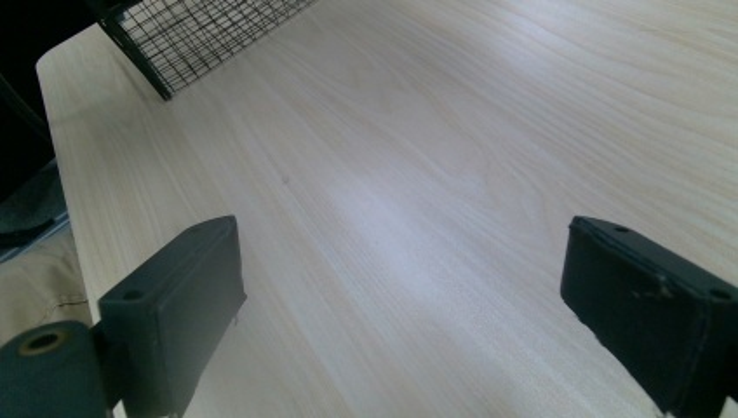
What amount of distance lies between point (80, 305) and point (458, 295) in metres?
0.31

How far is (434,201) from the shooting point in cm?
22.1

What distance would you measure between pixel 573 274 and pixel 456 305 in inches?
3.91

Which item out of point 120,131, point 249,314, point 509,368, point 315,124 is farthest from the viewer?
point 120,131

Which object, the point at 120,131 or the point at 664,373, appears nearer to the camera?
the point at 664,373

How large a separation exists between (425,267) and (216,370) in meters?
0.12

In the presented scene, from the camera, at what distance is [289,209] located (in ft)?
0.80

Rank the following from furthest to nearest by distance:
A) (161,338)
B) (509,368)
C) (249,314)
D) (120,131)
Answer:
1. (120,131)
2. (249,314)
3. (509,368)
4. (161,338)

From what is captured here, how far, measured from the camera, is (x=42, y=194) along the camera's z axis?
110.9cm

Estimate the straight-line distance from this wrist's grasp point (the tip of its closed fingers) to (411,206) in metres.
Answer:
0.11

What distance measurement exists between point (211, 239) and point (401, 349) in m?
0.13

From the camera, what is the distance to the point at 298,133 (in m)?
0.28

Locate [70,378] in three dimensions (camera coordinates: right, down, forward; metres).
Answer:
(-0.040, 0.023, 0.051)

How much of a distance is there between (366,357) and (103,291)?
180 mm

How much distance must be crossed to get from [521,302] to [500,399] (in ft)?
0.15

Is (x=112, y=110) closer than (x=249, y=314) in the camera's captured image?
No

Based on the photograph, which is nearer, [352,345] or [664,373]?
[664,373]

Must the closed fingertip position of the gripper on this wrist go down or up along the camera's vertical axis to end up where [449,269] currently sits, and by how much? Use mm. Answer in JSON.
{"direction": "down", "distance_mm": 23}

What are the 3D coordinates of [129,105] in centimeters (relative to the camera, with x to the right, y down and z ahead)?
(-22.0, -9.7, 34.7)

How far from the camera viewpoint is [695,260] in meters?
0.17

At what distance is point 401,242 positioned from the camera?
213mm

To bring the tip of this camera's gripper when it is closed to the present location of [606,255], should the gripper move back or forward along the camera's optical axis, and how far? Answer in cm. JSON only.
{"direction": "back", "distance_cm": 3.1}

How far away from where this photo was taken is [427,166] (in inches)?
9.24

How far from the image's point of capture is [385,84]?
28.1 centimetres

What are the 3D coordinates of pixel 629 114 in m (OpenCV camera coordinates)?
(0.154, -0.056, 0.220)

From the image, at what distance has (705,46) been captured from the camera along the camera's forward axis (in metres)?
0.23

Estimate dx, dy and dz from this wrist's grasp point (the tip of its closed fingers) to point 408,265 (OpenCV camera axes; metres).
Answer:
(0.013, 0.022, 0.093)
